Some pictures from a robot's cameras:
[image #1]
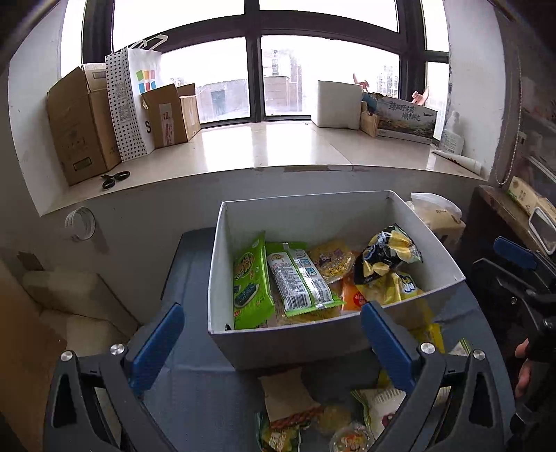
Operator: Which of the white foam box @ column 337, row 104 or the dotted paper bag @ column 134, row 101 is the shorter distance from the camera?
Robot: the dotted paper bag
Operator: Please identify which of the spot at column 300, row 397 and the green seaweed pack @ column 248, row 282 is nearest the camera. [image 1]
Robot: the spot at column 300, row 397
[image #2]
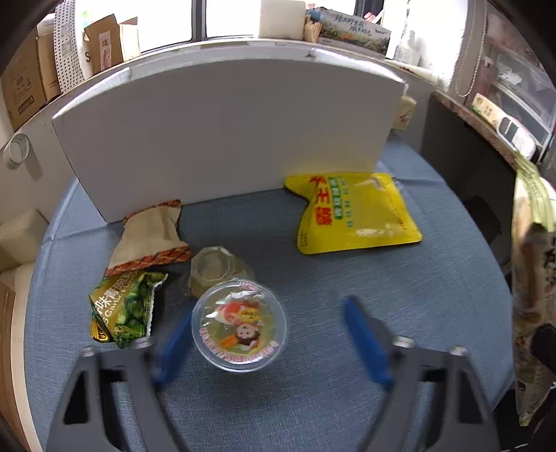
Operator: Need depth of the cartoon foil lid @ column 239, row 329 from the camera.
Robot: about 96 mm
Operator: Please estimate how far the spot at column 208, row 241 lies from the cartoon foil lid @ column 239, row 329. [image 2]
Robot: about 83 mm
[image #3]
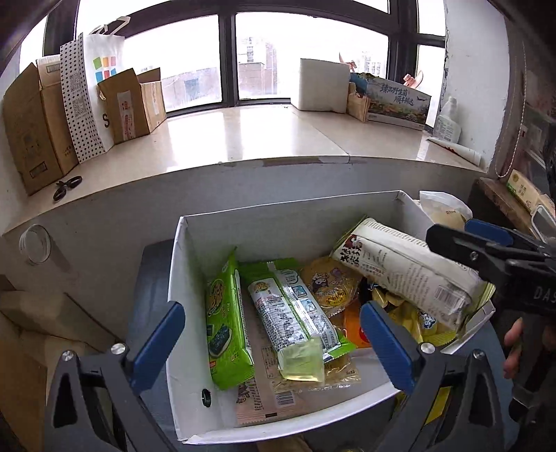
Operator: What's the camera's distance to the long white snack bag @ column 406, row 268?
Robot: about 171 mm
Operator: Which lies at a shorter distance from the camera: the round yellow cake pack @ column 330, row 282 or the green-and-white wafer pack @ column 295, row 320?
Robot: the green-and-white wafer pack
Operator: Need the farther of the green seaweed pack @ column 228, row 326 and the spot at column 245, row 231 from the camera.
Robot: the spot at column 245, row 231
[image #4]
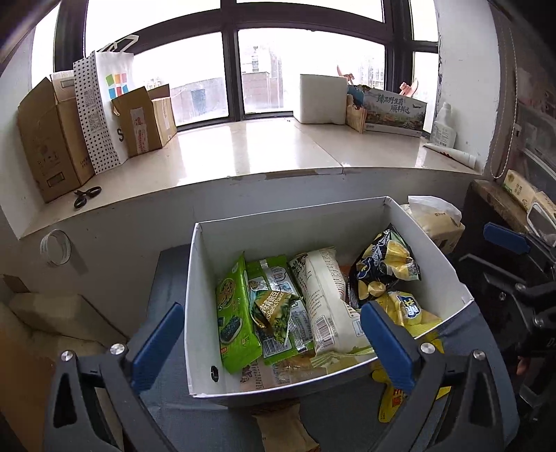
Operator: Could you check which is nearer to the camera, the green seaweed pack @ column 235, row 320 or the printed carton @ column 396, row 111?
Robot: the green seaweed pack
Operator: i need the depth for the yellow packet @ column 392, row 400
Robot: about 171 mm
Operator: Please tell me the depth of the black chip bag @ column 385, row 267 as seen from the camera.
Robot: about 252 mm
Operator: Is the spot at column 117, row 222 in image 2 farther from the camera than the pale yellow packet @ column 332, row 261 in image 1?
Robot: no
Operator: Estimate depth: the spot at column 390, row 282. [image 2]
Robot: about 148 mm
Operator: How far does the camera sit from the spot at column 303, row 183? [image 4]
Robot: about 365 mm
